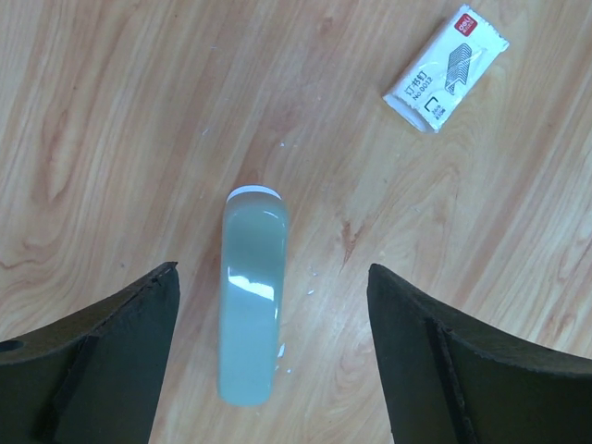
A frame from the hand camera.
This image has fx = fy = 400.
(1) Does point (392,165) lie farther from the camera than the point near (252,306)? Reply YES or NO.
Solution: YES
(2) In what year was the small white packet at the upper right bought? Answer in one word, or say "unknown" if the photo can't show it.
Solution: Unknown
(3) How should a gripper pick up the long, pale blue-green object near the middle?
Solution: Grip gently across its narrow sides
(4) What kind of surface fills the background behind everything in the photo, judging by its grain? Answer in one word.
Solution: Wood
